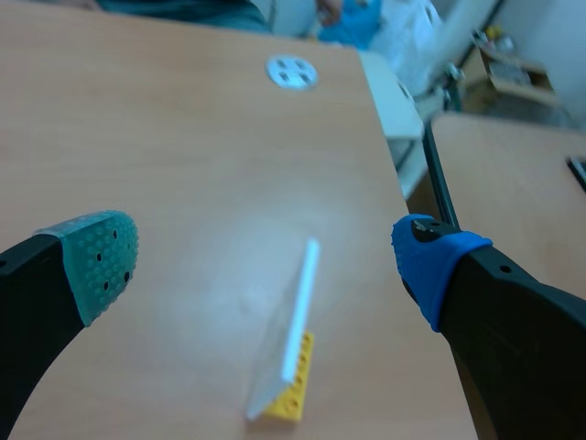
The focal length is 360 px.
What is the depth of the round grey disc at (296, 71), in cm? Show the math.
Actual size ≈ 7.4 cm
Edge pixels: (267, 69), (317, 74)
Size in the image = √((317 − 267)² + (74 − 69)²) = 50 px
Distance from the camera = focal length × actual size / size in the image = 360 × 7.4 / 50 = 53.3 cm
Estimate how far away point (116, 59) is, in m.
0.47
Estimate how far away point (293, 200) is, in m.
0.39
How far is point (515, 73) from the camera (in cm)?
159.4
